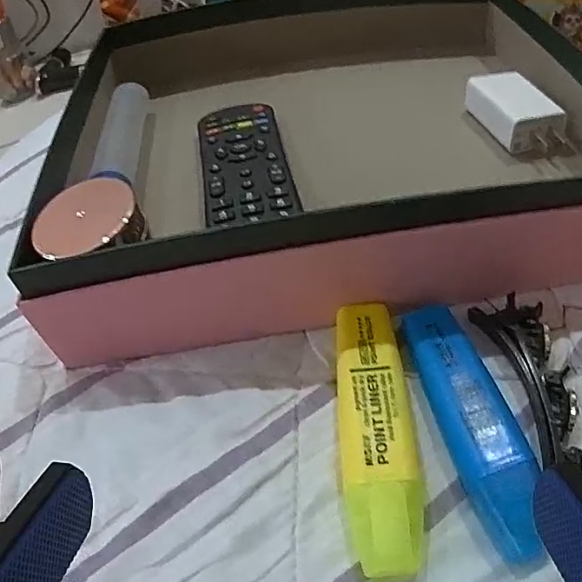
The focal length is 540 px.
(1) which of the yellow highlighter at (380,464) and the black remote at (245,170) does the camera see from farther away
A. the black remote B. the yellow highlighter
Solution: A
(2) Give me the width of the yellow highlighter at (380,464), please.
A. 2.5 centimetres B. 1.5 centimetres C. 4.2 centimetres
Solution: A
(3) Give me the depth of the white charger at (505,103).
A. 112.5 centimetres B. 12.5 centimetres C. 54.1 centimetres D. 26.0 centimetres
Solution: D
